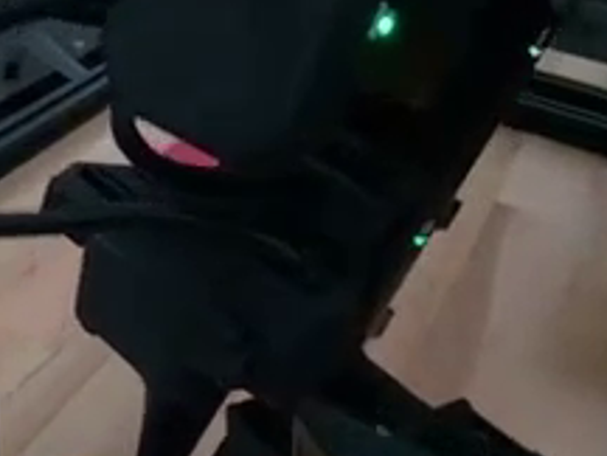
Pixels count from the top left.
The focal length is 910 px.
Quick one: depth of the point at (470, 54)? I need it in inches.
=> 9.4 inches.
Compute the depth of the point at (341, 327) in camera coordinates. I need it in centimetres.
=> 23.8 centimetres.
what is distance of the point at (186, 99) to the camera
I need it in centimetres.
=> 19.2 centimetres.
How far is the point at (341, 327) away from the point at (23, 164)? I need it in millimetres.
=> 339 millimetres.
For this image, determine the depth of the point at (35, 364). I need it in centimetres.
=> 38.2 centimetres.
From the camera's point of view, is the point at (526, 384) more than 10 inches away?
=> Yes.
